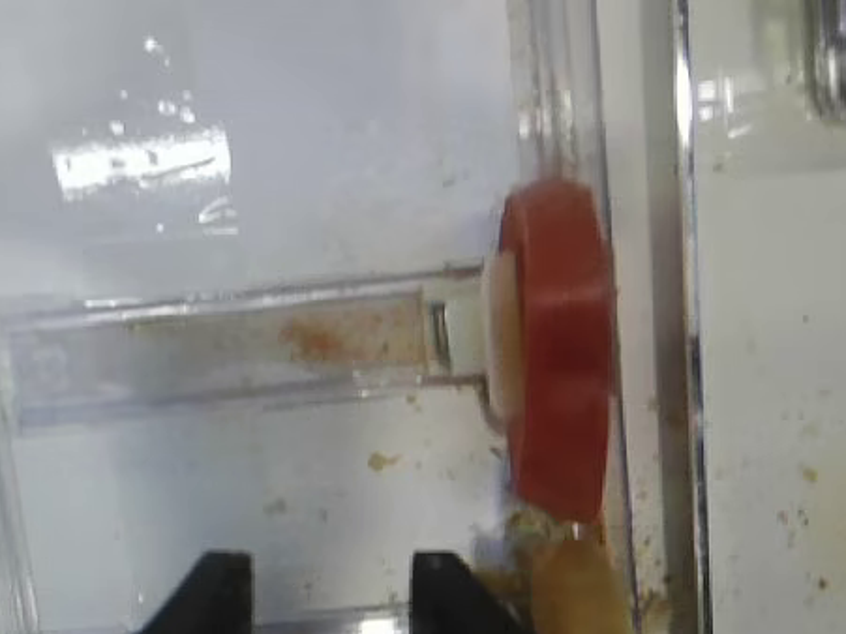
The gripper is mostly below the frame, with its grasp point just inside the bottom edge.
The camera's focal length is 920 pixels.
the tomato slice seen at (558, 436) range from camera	199mm
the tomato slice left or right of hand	Right
